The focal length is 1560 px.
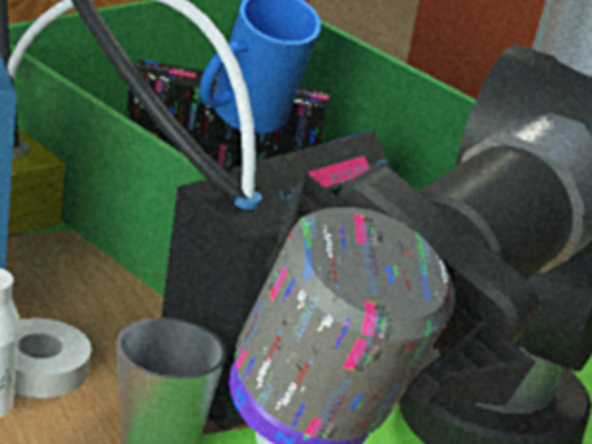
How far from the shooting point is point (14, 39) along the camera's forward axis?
4.363ft

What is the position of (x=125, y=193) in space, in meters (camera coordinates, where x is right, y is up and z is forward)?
(-0.132, 0.023, 1.209)

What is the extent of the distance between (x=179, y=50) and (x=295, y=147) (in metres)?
0.174

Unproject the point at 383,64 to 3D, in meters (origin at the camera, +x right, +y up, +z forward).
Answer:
(0.077, 0.139, 1.388)

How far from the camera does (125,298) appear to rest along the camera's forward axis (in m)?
1.194

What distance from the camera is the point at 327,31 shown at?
4.691 feet

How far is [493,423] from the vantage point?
3.469ft

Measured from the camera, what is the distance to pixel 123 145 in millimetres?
1197

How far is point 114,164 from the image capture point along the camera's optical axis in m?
1.212

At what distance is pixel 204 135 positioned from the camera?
4.522 ft

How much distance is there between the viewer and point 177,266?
1.059 m
